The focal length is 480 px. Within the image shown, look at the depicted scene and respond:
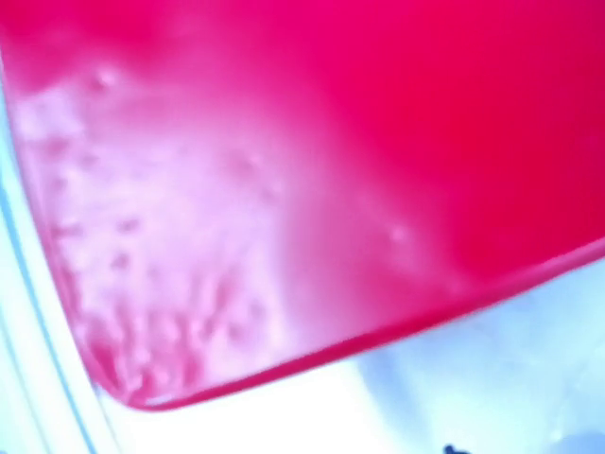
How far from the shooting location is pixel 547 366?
130 mm

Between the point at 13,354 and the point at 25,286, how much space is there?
0.118 feet

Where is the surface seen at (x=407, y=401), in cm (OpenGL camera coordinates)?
(3.5, -5.5, -14.4)

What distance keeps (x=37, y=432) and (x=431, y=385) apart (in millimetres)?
186

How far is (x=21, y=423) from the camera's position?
0.687 feet

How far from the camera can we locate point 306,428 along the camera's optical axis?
0.513 feet

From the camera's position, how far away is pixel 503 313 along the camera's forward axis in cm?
13.7

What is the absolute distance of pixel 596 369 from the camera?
125 millimetres

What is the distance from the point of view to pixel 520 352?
5.24 inches

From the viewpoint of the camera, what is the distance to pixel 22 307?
0.21 m

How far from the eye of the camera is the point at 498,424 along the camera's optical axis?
0.439 ft

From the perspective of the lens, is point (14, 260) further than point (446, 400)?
Yes

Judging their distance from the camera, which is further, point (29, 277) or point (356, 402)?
point (29, 277)

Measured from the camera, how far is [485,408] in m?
0.14

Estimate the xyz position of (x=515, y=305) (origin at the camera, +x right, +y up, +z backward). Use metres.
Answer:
(0.065, -0.023, -0.136)

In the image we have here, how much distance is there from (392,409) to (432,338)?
0.086ft

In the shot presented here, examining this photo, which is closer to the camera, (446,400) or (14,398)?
(446,400)

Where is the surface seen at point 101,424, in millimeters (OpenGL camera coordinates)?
(-85, -86, -192)

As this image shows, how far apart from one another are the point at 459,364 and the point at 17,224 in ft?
0.68

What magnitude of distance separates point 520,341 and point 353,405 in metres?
0.06

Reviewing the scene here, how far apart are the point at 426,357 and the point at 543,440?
4.4 centimetres
